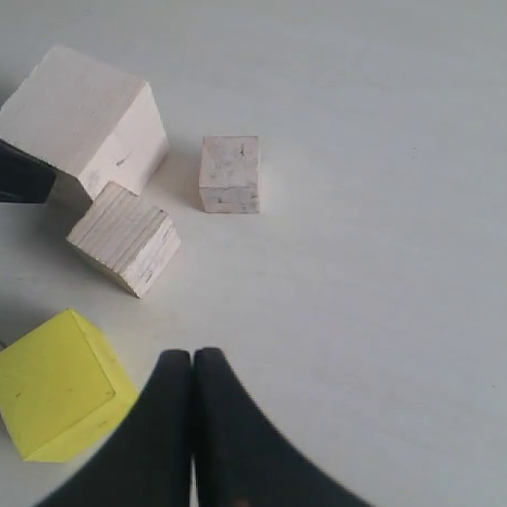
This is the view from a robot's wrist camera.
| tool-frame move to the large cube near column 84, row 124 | Left: 6.2 cm, up: 2.3 cm, forward: 24.2 cm. |
